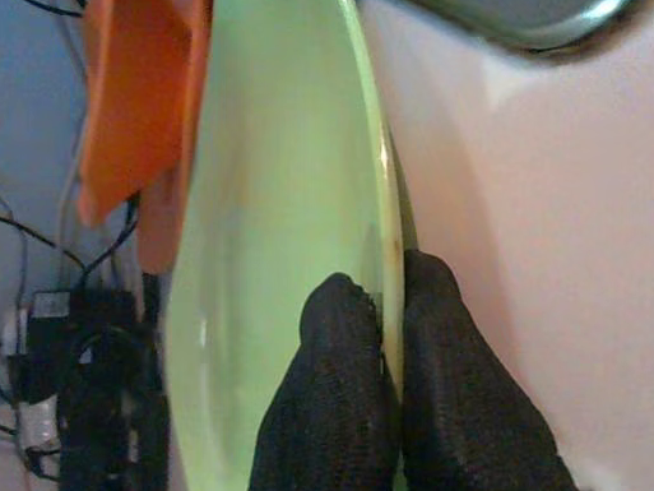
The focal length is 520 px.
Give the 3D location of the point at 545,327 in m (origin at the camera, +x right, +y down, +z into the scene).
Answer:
(0.038, 0.014, 0.090)

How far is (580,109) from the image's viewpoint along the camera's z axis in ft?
0.288

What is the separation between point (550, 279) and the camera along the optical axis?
0.089 metres

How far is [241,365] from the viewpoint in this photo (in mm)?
203

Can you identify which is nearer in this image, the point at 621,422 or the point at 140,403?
the point at 621,422

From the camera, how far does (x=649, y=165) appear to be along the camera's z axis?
7.9cm

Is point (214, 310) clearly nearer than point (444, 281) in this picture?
No

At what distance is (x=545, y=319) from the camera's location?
90 millimetres

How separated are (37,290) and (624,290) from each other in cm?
64.0

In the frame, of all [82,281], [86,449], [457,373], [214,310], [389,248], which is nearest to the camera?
[457,373]

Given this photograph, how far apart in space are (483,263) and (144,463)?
40.6 centimetres

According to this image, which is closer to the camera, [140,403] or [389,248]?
[389,248]

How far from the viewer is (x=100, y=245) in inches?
23.03

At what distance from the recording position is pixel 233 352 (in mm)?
211

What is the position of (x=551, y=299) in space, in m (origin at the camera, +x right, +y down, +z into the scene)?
(0.039, 0.009, 0.089)

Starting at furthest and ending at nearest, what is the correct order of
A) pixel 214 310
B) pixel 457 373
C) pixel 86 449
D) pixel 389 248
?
pixel 86 449, pixel 214 310, pixel 389 248, pixel 457 373

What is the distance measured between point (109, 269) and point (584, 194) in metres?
0.589

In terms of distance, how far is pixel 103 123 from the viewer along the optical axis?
0.257 m

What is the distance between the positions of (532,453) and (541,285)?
1.53 inches

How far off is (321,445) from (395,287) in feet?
0.096

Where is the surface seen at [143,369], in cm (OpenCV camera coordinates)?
(-15.8, 10.7, 44.8)

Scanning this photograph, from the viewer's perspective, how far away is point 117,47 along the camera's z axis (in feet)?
0.835
